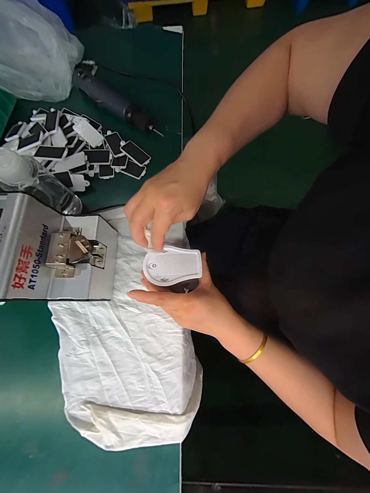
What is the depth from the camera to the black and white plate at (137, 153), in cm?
39.7
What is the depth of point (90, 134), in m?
0.398
